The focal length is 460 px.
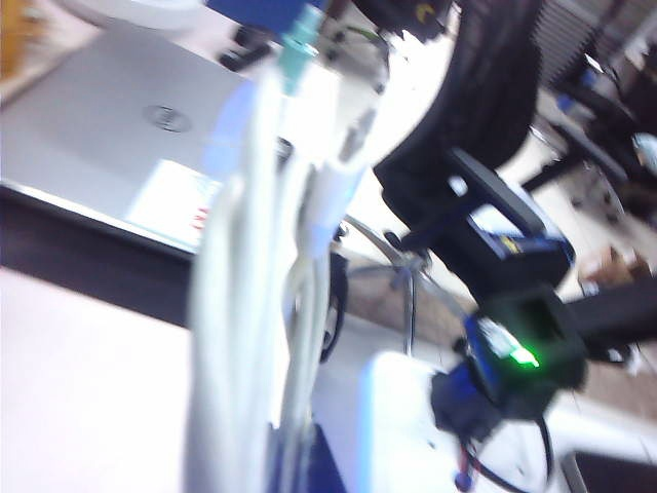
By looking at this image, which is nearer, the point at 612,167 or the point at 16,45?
the point at 16,45

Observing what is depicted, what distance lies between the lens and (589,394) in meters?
1.842

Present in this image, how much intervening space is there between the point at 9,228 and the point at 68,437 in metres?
0.164

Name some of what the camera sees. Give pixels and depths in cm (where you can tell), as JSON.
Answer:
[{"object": "silver laptop", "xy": [114, 144], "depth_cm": 42.0}, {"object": "cable", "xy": [241, 309]}]

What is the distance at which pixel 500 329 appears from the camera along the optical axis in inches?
13.39

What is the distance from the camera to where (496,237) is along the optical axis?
1134 mm

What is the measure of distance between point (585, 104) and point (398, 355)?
3.338m

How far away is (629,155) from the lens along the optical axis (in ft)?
8.840

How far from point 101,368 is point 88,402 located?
2.4cm

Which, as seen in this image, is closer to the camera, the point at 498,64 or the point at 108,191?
the point at 108,191

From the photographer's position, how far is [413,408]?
1.319ft

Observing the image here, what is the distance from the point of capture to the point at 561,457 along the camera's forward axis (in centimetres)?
44.5

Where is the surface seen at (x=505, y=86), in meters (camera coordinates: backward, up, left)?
(-1.160, 0.400, -0.417)

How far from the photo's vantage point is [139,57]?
1.721ft

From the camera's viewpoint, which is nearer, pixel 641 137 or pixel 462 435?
pixel 462 435

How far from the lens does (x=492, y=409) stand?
35.4 centimetres

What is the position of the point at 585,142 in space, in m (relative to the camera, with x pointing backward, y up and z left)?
(-1.282, 0.289, -0.679)

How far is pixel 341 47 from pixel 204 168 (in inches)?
101.64
